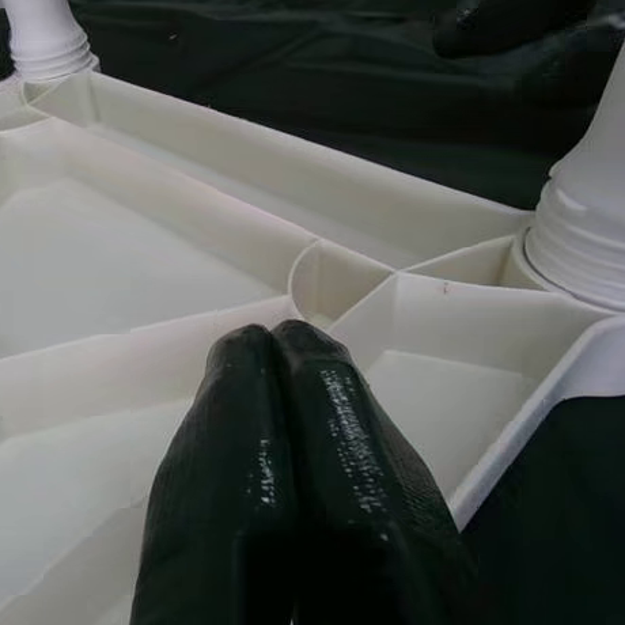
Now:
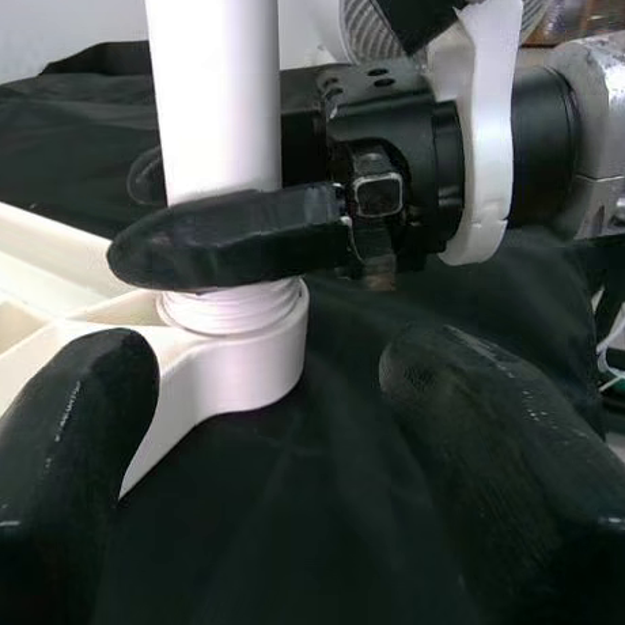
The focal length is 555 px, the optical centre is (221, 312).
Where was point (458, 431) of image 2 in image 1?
on the gripper
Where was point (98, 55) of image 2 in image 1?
out of view
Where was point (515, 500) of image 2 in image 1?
on the gripper
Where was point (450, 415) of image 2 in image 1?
on the gripper
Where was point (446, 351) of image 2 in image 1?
on the gripper
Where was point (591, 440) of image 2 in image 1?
on the gripper
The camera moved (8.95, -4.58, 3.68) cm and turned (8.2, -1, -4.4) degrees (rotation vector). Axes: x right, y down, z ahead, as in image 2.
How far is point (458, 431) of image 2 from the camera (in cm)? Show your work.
In image 1: it moves with the camera, so can't triangulate
Depth: about 7.4 cm
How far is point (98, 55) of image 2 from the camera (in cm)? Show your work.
In image 1: out of view, so can't triangulate
Depth: about 68.0 cm
